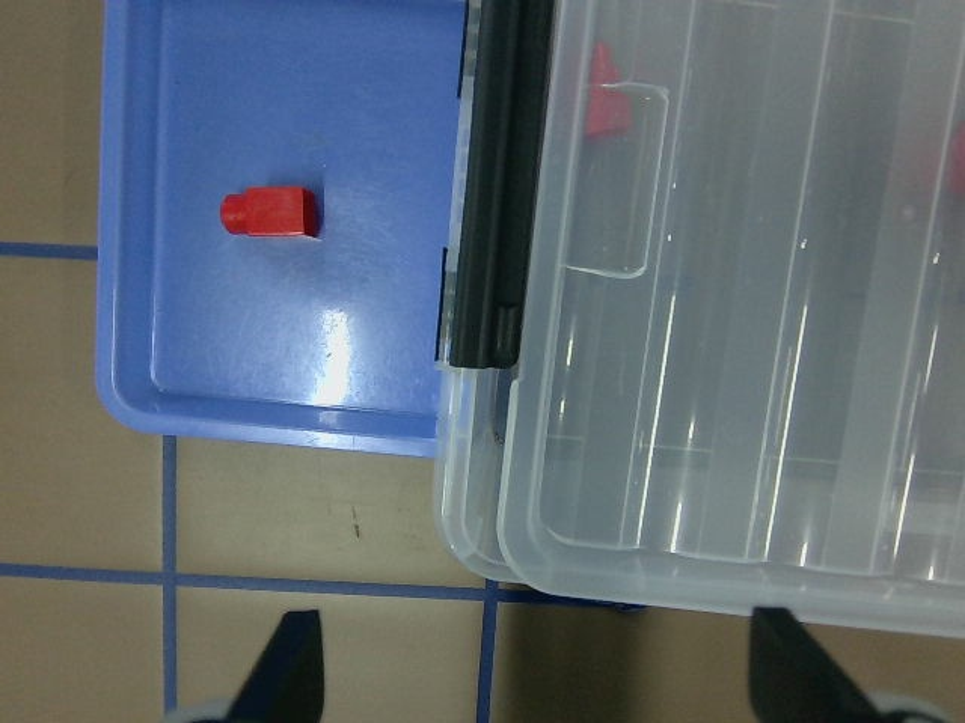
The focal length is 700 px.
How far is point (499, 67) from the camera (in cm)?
30.3
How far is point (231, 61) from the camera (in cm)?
46.6
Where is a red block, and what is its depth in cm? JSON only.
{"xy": [279, 210], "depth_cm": 45.6}
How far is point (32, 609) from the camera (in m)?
0.520
